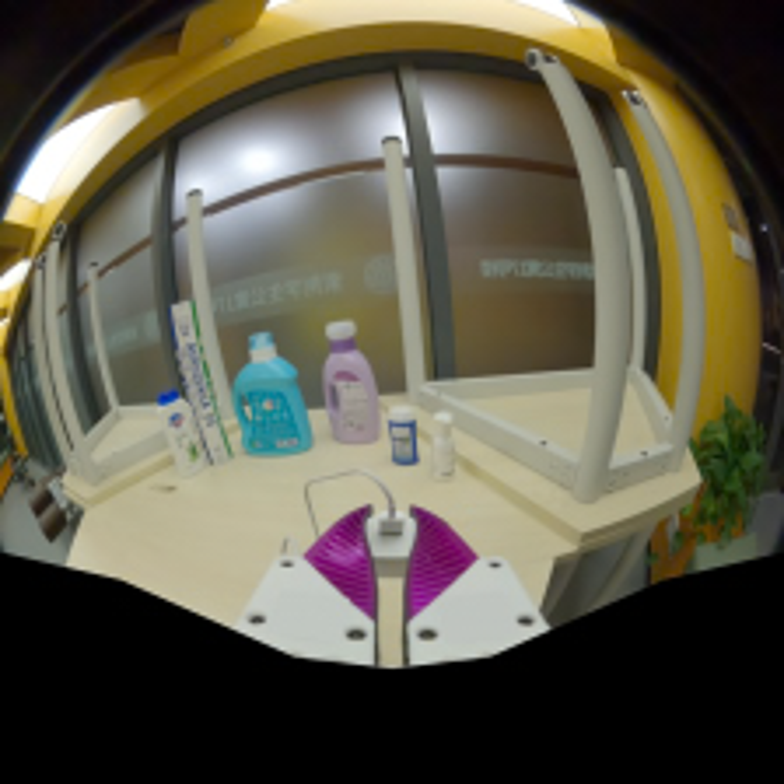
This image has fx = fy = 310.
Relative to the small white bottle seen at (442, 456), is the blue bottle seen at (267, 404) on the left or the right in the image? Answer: Left.
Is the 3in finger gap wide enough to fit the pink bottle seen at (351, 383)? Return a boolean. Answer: False
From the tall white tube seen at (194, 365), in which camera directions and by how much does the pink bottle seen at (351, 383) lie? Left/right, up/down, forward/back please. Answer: Right 13.7in, down 1.5in, forward 3.2in.
